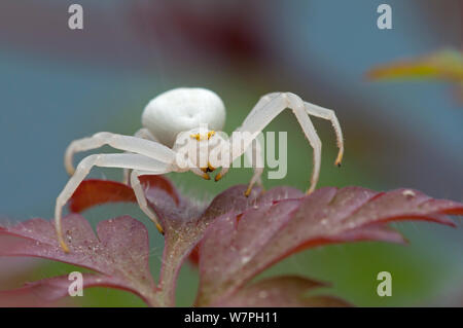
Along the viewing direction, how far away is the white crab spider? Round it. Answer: The camera sees the white crab spider at a depth of 6 centimetres.
